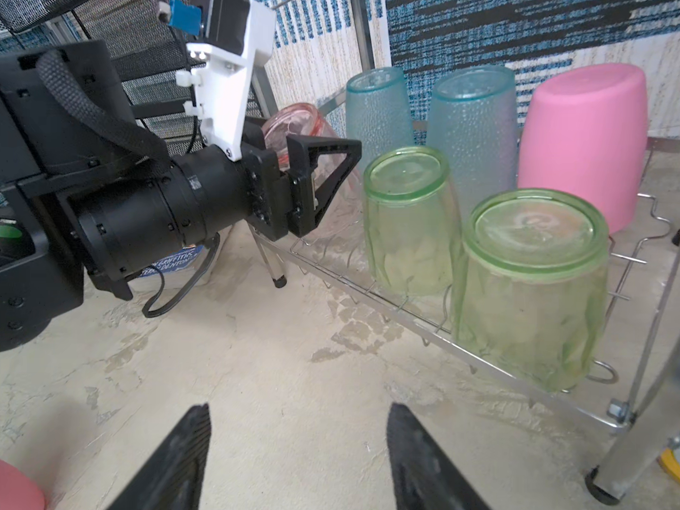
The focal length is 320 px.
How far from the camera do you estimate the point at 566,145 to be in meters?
0.246

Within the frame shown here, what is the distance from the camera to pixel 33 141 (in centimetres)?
13.6

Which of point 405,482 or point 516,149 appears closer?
point 405,482

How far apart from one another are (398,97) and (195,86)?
19.8cm

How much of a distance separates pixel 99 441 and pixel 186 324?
137mm

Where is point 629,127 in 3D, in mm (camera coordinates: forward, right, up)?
(234, 187, 79)

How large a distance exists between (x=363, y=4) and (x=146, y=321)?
45.2 cm

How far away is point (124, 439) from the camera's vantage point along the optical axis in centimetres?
29.6

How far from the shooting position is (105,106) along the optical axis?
0.486 ft

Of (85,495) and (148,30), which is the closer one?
(85,495)

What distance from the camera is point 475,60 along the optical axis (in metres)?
0.441

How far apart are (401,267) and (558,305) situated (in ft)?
0.356

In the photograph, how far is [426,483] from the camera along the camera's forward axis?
0.236 ft

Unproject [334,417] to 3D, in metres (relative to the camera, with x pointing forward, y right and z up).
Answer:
(0.276, -0.007, -0.129)

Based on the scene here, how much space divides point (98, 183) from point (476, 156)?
0.269 metres

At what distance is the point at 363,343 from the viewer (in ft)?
1.045

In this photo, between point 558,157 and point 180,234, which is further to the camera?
point 558,157

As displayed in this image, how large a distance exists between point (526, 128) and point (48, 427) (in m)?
0.545

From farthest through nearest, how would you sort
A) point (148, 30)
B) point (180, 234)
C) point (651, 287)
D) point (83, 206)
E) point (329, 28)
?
point (148, 30)
point (329, 28)
point (651, 287)
point (180, 234)
point (83, 206)

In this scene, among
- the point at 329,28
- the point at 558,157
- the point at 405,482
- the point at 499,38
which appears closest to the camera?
the point at 405,482

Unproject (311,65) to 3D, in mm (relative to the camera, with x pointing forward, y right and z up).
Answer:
(503, -49, 285)

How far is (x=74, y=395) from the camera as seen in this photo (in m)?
0.344

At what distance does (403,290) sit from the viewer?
0.917 ft
